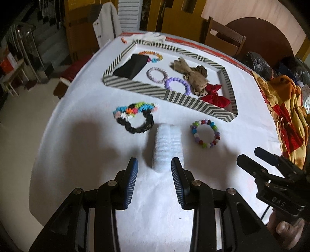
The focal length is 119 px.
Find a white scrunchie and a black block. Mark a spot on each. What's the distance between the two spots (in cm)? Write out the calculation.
White scrunchie: pixel (167, 147), depth ≈ 17.9 cm
Black block: pixel (132, 67), depth ≈ 25.5 cm
Difference in the image plane ≈ 19.4 cm
Depth difference = 25.5 - 17.9 = 7.6 cm
Distance = sqrt(difference in the image plane^2 + depth difference^2) = sqrt(19.4^2 + 7.6^2) = 20.8 cm
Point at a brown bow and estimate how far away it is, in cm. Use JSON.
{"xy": [196, 77], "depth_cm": 27.5}
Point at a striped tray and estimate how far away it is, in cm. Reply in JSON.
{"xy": [136, 87], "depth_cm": 24.3}
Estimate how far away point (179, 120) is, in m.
0.245
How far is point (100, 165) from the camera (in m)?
0.183
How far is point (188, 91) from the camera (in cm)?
27.7
